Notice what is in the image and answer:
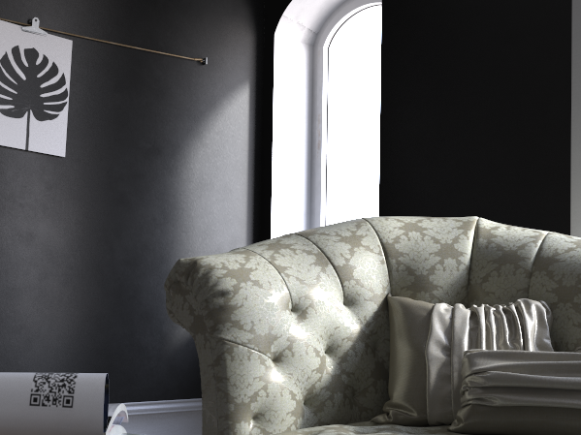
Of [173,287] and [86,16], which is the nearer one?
[173,287]

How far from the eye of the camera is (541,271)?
2761 millimetres

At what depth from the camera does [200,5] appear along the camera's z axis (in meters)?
4.81

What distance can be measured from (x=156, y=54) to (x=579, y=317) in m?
2.77

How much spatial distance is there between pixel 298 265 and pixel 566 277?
0.85 meters

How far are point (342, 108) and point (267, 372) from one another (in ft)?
9.20

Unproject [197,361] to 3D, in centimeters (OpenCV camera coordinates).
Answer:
(-50, 78, 459)

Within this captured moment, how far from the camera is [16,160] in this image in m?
4.02

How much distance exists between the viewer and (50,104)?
163 inches

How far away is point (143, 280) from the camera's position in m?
4.41

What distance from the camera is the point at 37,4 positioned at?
13.7ft

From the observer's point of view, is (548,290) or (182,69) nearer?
(548,290)

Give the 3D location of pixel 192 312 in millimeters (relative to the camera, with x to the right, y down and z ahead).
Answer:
(-290, 282, 2540)

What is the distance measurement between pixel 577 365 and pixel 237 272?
100 centimetres

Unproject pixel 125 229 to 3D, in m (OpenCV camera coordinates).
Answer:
(-0.83, 0.06, 4.37)

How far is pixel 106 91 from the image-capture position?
14.3 feet

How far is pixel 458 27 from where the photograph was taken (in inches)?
158

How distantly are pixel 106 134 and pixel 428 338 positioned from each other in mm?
2363

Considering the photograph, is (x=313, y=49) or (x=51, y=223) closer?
(x=51, y=223)

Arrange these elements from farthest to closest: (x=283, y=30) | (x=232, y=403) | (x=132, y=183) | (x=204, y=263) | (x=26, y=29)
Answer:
(x=283, y=30) → (x=132, y=183) → (x=26, y=29) → (x=204, y=263) → (x=232, y=403)

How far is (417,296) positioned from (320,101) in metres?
2.48

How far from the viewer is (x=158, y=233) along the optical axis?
450 centimetres

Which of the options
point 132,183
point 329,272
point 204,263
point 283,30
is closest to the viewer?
point 204,263
